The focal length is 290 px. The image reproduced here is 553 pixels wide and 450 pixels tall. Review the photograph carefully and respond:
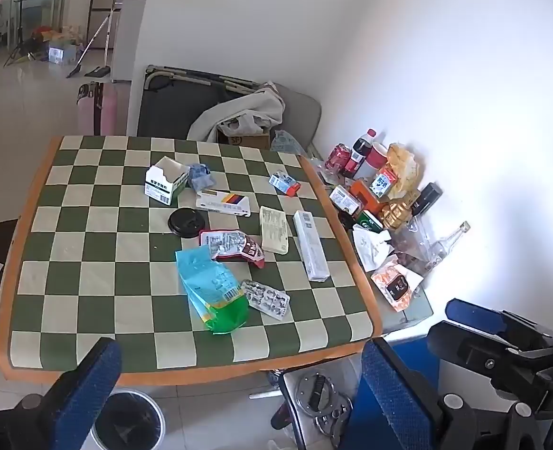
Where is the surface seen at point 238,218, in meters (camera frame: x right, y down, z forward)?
(-0.101, -0.018, 0.763)

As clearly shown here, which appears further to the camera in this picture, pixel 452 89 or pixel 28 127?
pixel 28 127

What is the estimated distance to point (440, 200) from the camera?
2.876 ft

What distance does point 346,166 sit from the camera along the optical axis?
110.3 centimetres

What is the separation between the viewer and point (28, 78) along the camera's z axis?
197.3cm

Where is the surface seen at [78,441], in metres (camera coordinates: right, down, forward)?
(-0.063, 0.070, 0.058)

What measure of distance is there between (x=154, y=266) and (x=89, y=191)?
28.1 centimetres

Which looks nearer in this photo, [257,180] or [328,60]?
[257,180]

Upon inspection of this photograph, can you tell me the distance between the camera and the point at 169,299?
0.540m

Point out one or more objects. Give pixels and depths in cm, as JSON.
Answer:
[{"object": "turquoise-and-green snack bag", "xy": [212, 295], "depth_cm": 55.7}, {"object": "green-and-cream checkered tablecloth", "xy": [125, 274], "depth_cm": 53.0}, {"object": "red wrapper", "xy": [239, 248], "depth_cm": 67.2}, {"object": "black cup lid", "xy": [185, 220], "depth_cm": 67.6}]

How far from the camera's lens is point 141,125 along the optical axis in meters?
1.423

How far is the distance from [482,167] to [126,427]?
1.470 meters

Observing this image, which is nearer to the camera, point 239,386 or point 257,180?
point 257,180

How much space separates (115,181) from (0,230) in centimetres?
58.2

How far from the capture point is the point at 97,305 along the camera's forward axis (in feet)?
1.513

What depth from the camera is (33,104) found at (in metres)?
1.749

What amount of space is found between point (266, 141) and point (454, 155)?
89.6 centimetres

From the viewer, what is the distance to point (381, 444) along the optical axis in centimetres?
63.3
